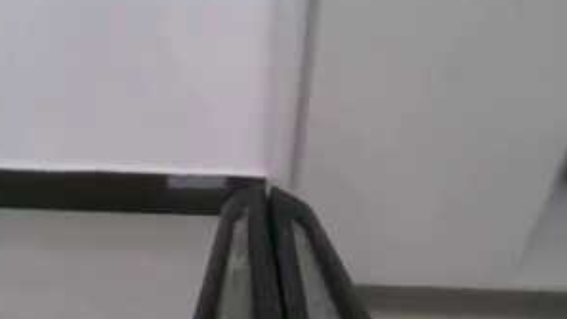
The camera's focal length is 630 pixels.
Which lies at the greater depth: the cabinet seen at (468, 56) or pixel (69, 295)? Pixel (69, 295)
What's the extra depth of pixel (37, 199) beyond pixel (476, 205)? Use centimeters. Roughly 26.2 centimetres
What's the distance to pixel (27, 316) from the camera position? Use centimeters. Roughly 80.0 centimetres
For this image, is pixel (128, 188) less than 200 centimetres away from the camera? Yes
